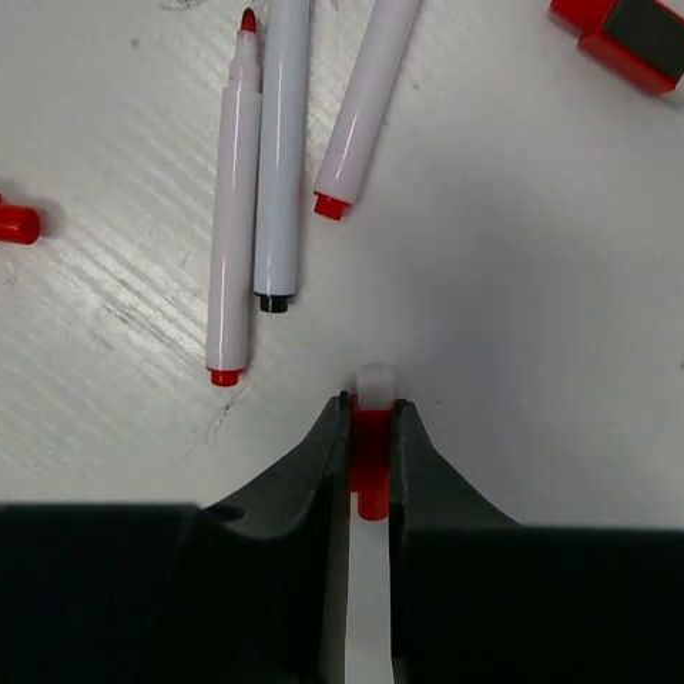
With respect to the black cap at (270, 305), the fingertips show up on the right side of the frame.
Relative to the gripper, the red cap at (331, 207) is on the left.
